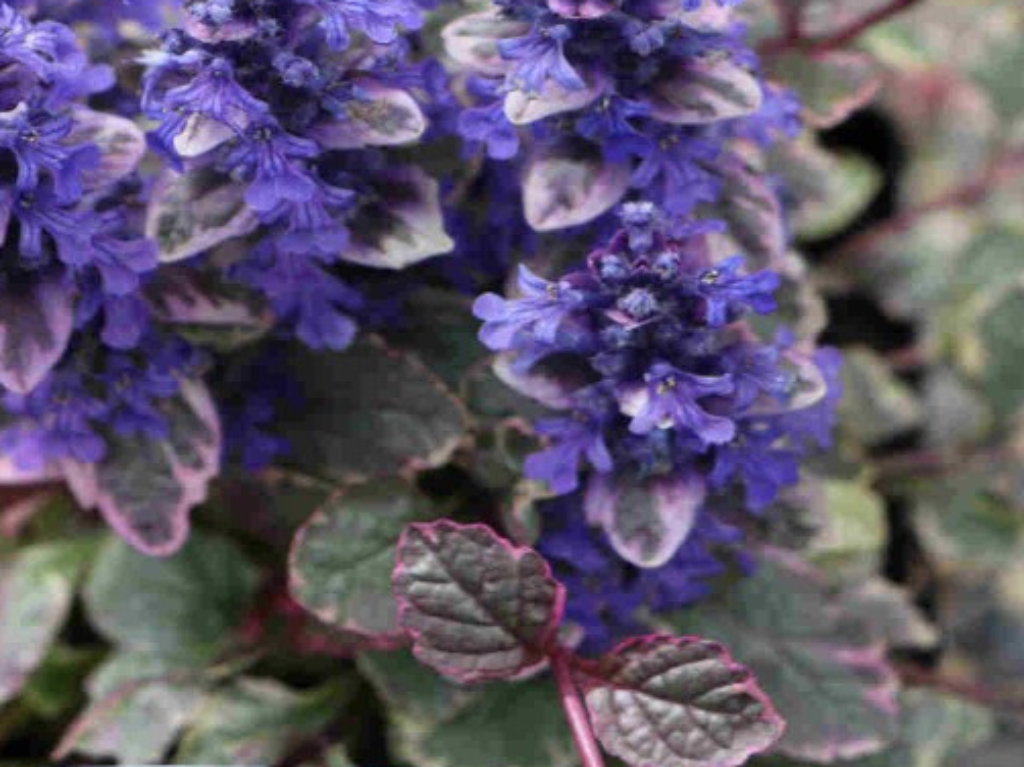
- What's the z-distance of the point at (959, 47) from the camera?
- 15.8 inches.
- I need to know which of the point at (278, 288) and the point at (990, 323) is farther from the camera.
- The point at (990, 323).
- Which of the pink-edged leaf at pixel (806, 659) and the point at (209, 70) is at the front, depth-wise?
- The point at (209, 70).
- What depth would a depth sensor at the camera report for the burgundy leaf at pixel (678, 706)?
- 10.3 inches.
